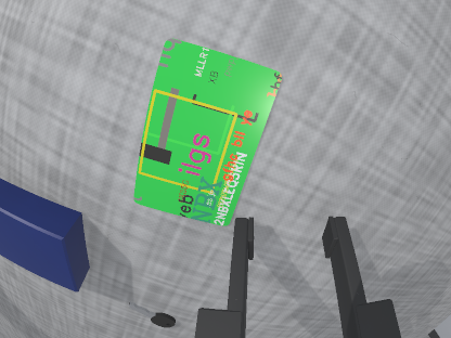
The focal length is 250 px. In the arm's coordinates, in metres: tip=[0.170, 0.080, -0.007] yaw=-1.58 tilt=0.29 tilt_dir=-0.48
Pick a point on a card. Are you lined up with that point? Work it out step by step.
Card: at (202, 131)
Where the gripper would land: (286, 217)
Gap right in the image ~ -0.041 m
Gap up in the image ~ 0.052 m
Image right, in the arm's axes = (cos(yaw), sin(yaw)) = (cos(-1.58), sin(-1.58)) = (-0.009, -1.000)
Image up, in the arm's axes = (-sin(yaw), cos(yaw)) = (1.000, -0.009)
Move = gap right * image right + gap up * image up = -0.041 * (-0.009, -1.000) + 0.052 * (1.000, -0.009) = (0.052, 0.041) m
Goal = tip + move = (0.170, 0.080) + (0.052, 0.041) = (0.222, 0.121) m
Distance to move = sqrt(0.052**2 + 0.041**2) = 0.066 m
Lined up (within 0.02 m)? 0.066 >= 0.02, so no
